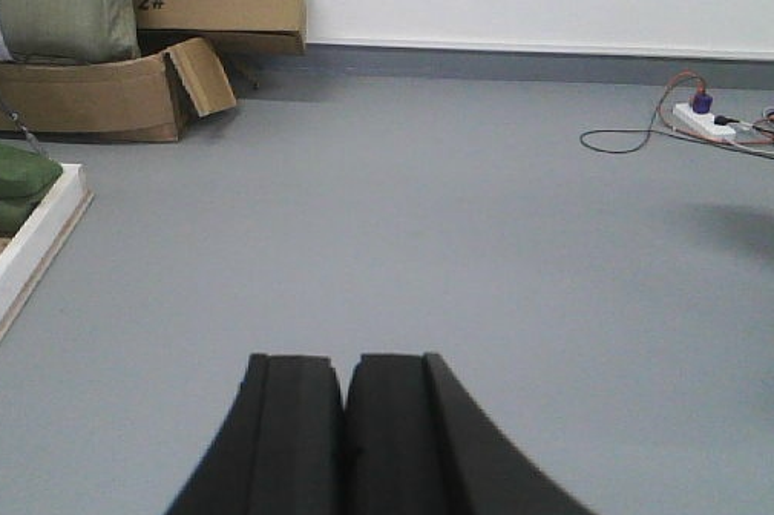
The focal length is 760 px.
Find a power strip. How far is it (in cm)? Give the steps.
Position in the image: (701, 124)
Opposite edges: (673, 110), (733, 137)
Apparent size = √((733 - 673)² + (137 - 110)²) = 66 px
True size ≈ 19.6 cm
Depth = focal length · true size / apparent size = 760 · 19.6 / 66 = 225.7 cm
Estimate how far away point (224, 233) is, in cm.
178.0
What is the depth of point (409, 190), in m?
1.97
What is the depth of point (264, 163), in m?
2.08
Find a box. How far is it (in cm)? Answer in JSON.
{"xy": [247, 9], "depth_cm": 222.7}
